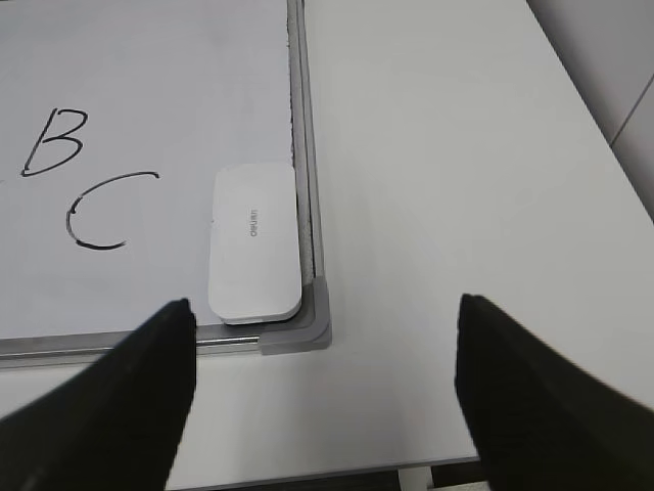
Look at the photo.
Is the eraser at (253, 242) nearer than 0.81 meters to the camera or not? Write 1 for yes and 0 for no. -> 1
Need depth of the surface at (453, 122) from the camera. Report lengths in m. -> 0.46 meters
Does the surface at (168, 365) appear deeper in the image than the surface at (92, 185)? Write 1 for yes and 0 for no. -> 0
